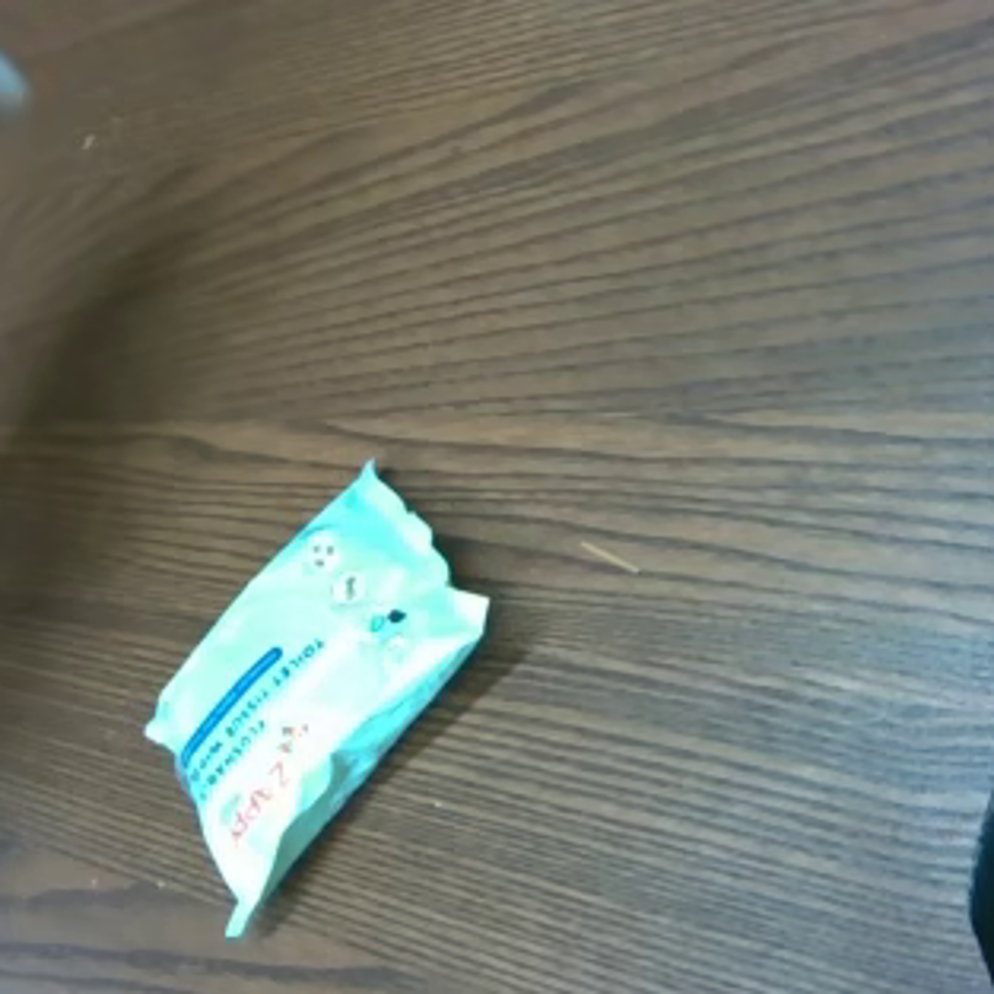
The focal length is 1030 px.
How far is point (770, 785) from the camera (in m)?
0.25
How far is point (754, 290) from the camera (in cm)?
29.6
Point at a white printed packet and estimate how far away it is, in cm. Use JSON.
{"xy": [335, 649], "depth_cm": 29.9}
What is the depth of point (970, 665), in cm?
24.0
